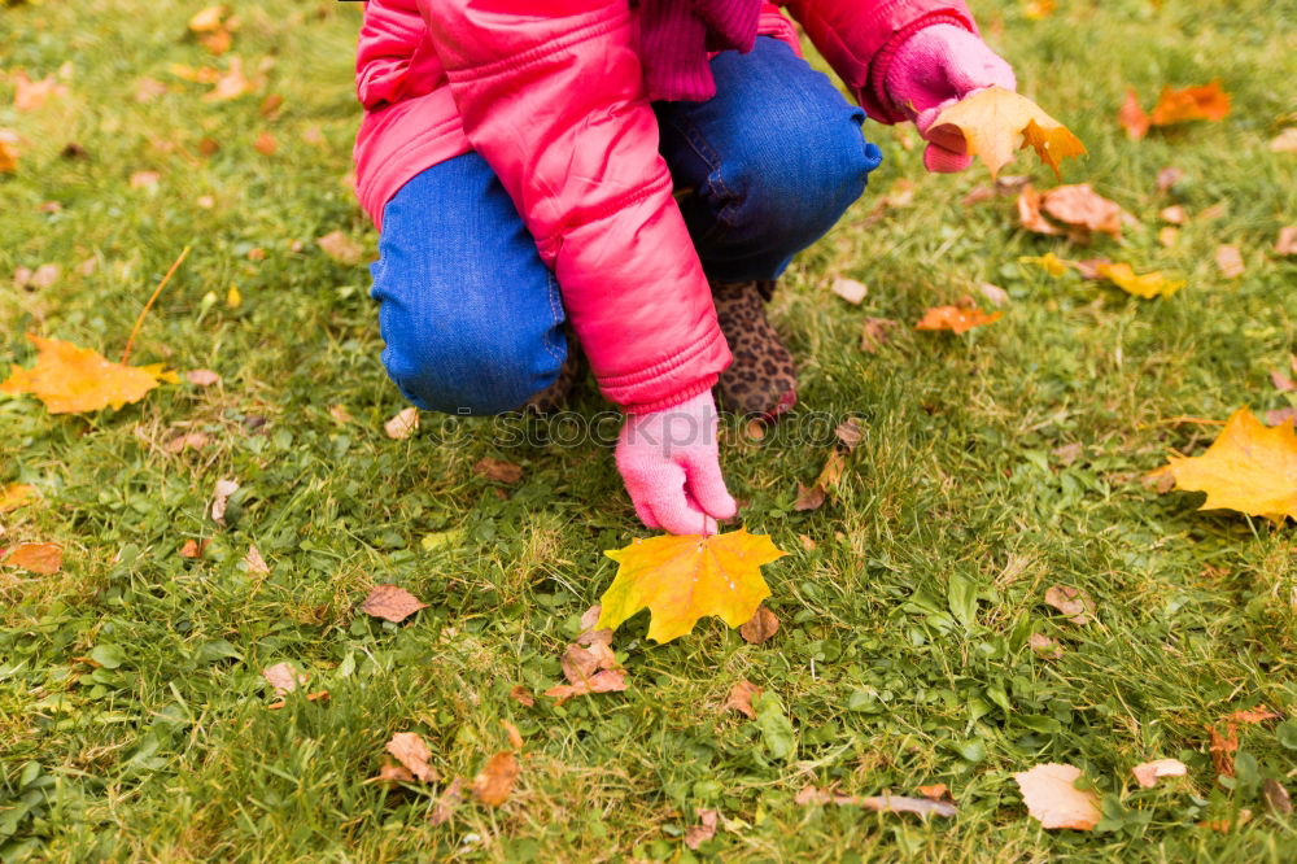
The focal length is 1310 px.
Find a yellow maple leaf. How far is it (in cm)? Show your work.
Pixel: (688, 581)
Endpoints: (601, 598), (784, 554)
Size in pixels = √((784 - 601)² + (598 - 554)²) = 188 px
Actual size ≈ 12.5 cm
Depth = focal length · actual size / size in pixels = 1310 · 12.5 / 188 = 87.1 cm
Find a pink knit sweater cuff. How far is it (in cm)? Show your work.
Pixel: (891, 55)
Endpoints: (870, 118), (940, 12)
Size in pixels = √((940 - 870)² + (118 - 12)²) = 127 px
Actual size ≈ 8.8 cm
Depth = focal length · actual size / size in pixels = 1310 · 8.8 / 127 = 90.8 cm
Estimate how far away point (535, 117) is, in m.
0.830
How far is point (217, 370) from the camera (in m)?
1.112
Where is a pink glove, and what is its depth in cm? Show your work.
Pixel: (942, 86)
Endpoints: (930, 170), (951, 25)
Size in pixels = √((951 - 930)² + (170 - 25)²) = 147 px
Actual size ≈ 9.8 cm
Depth = focal length · actual size / size in pixels = 1310 · 9.8 / 147 = 87.3 cm
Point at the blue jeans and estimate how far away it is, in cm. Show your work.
Pixel: (499, 271)
Endpoints: (383, 337), (861, 112)
Size in pixels = √((861 - 383)² + (337 - 112)²) = 528 px
Actual size ≈ 36.7 cm
Depth = focal length · actual size / size in pixels = 1310 · 36.7 / 528 = 91.1 cm
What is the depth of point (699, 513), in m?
0.912
